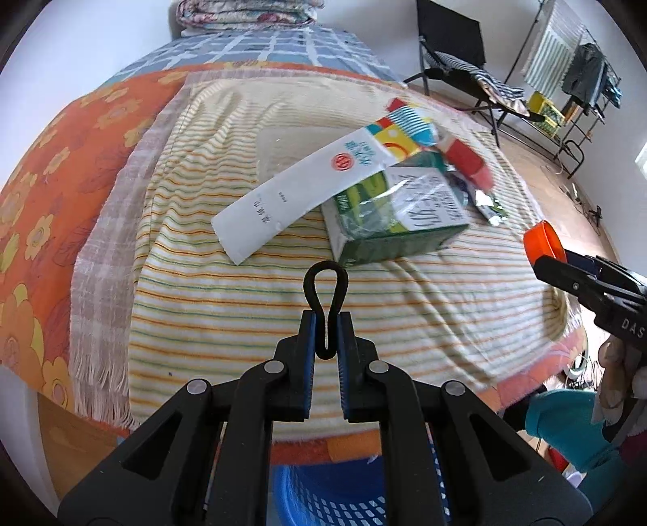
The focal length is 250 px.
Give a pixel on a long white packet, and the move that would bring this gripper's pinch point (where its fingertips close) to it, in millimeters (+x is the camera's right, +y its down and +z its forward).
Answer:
(299, 194), offset (-16, -75, 31)

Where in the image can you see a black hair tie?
(326, 283)

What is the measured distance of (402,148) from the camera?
0.544ft

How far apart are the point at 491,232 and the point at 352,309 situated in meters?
0.21

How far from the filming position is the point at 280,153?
0.611 ft

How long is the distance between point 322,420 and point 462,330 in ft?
0.43

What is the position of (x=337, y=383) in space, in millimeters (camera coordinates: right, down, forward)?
(8, 82, 145)

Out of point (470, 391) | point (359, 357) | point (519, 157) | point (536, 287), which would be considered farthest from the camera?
point (519, 157)

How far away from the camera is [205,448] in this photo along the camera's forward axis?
4.8 cm

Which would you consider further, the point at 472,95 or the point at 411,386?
the point at 472,95

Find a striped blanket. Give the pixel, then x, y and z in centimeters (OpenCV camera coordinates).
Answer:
(227, 299), at (-6.5, 2.9, 15.5)

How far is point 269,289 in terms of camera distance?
0.541ft

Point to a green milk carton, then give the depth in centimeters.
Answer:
[398,222], 16.3 centimeters

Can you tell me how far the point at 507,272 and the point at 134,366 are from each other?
34.8 centimetres

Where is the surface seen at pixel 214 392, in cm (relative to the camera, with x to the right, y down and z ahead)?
(-3.6, 4.5, 6.7)

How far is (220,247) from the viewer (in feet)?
0.56

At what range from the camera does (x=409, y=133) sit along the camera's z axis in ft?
0.55

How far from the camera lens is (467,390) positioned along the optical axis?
60 mm

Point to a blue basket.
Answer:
[324, 498]

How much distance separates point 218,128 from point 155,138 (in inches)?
3.28

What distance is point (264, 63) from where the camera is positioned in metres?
0.42

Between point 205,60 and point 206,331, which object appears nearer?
point 206,331
